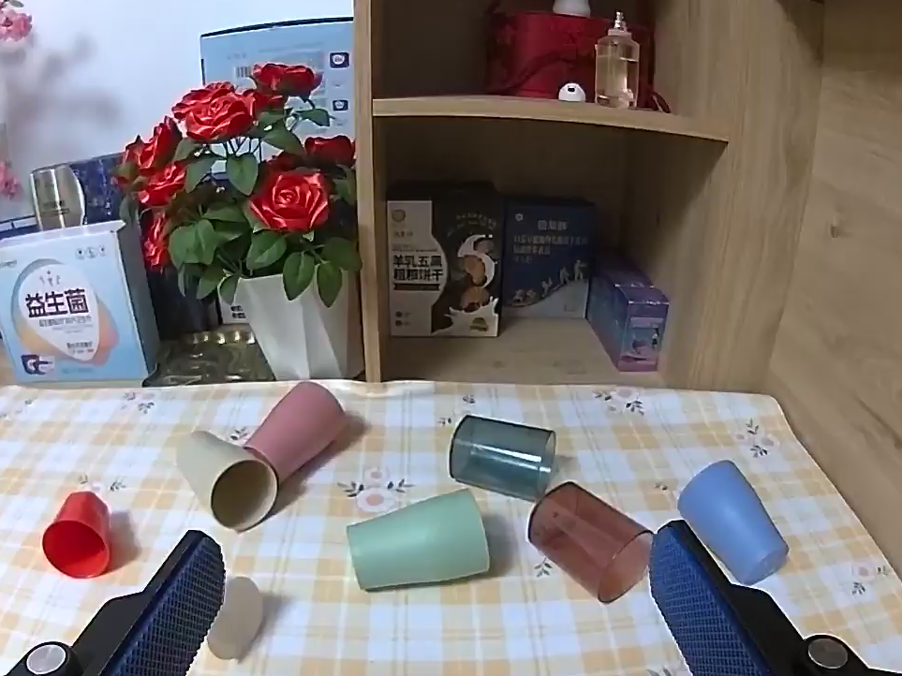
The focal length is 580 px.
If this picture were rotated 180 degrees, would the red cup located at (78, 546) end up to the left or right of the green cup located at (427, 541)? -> right
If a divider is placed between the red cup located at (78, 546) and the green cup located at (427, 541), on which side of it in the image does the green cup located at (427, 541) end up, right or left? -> right
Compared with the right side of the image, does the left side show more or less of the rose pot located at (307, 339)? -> more
